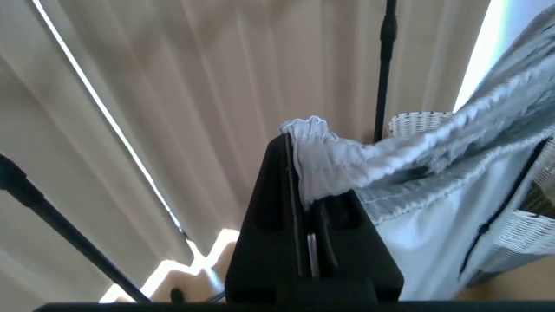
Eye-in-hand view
Weighing the spot at x=275, y=52 against the spot at x=80, y=48 for camera distance, the nearer is the spot at x=80, y=48.
Weighing the spot at x=228, y=224 against the spot at x=75, y=23 for camera distance, the nearer is the spot at x=75, y=23.
Weighing the spot at x=256, y=71 against the spot at x=388, y=105 for camera distance, the nearer is the spot at x=256, y=71.
